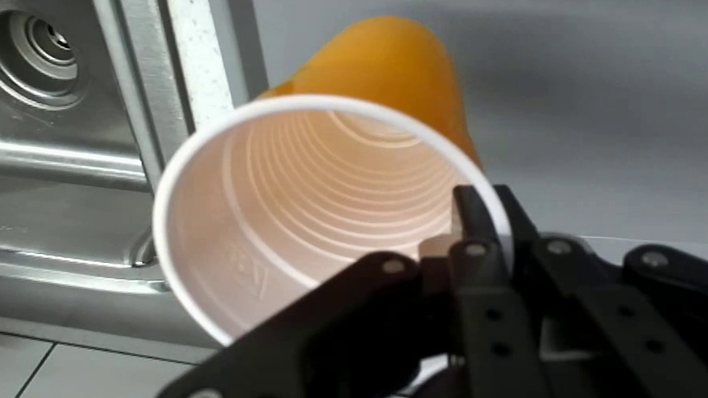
Am I right that the spot at pixel (323, 261) is closer to the camera than the orange cup at (388, 61), or not? Answer: nope
